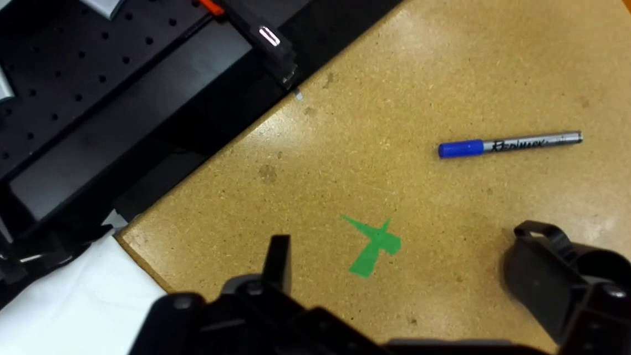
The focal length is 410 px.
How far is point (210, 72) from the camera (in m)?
0.362
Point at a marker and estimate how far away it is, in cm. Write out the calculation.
Position in the image: (459, 148)
Edge pixels: (438, 151), (581, 136)
Size in pixels = √((581 − 438)² + (151 − 136)²) = 144 px
True size ≈ 16.9 cm
Distance from the camera = focal length × true size ÷ size in pixels = 410 × 16.9 ÷ 144 = 48.1 cm
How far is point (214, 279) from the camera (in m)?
0.444
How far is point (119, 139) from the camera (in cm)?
36.0
